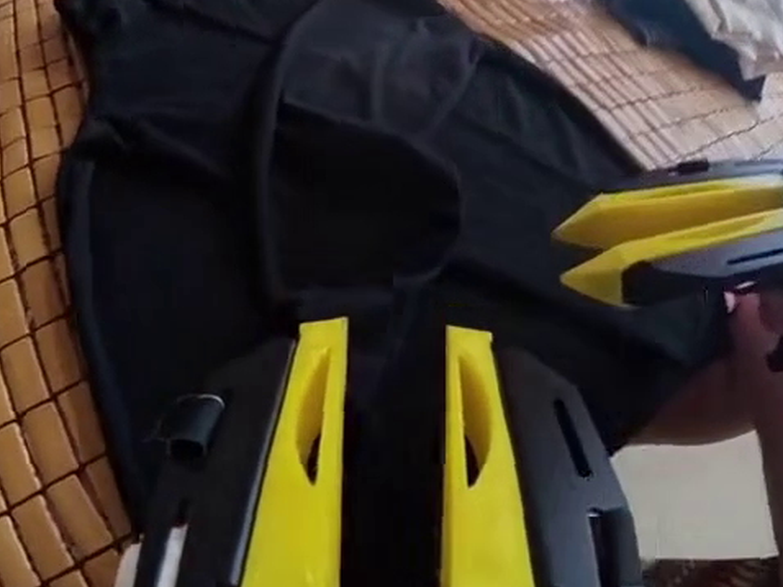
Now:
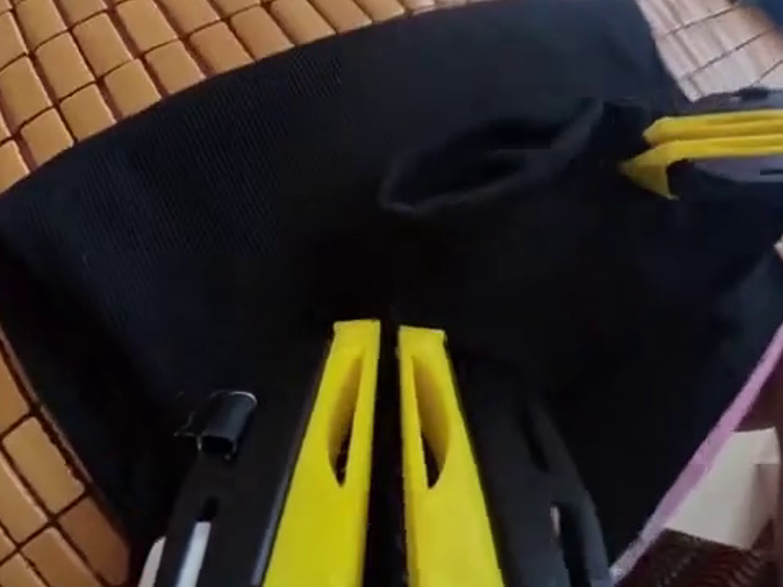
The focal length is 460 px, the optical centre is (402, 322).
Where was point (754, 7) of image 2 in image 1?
[672, 52]
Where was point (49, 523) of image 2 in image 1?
[13, 275]
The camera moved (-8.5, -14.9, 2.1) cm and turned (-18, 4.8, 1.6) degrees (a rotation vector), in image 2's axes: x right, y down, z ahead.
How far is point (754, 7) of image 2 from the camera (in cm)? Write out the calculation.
Match in image 1: (672, 52)
Lens distortion: too large to triangulate
Estimated depth ≈ 35.1 cm
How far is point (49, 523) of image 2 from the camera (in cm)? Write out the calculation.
Match in image 1: (13, 275)
Lens distortion: too large to triangulate
Estimated depth ≈ 13.4 cm
